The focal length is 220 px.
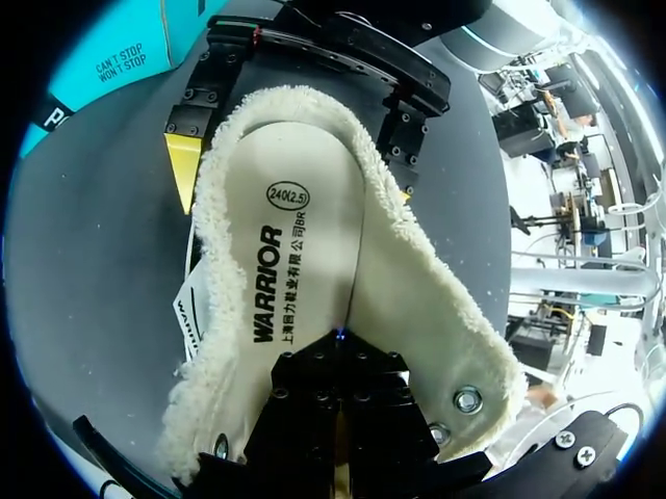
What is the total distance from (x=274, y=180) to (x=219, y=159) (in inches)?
0.92

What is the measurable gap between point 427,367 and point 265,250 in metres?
0.073

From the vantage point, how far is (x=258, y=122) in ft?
0.226

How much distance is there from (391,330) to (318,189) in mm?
64

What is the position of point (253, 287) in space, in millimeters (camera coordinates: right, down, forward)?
(-33, 13, 81)

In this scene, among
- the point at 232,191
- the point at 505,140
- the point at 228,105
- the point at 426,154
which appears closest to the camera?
the point at 232,191

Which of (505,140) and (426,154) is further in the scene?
(505,140)

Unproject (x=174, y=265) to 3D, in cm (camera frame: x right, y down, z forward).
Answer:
(-8.6, 0.5, 9.1)

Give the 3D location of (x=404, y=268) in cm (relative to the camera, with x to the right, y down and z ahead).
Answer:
(2.3, 0.5, 7.5)

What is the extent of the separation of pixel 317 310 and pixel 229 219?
2.06 inches

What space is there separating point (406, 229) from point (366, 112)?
0.112 m

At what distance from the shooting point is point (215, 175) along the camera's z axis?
0.067m

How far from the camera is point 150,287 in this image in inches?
3.33

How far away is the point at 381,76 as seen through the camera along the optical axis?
0.279 feet

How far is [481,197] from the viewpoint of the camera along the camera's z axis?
182 mm

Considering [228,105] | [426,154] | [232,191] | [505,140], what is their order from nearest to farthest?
[232,191] → [228,105] → [426,154] → [505,140]

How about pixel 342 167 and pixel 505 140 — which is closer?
pixel 342 167

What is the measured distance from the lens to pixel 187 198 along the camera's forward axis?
0.075 metres

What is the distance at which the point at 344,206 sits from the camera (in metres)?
0.091

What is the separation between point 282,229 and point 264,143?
0.035 meters

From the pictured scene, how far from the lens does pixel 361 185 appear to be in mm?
91

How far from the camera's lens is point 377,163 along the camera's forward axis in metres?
0.080
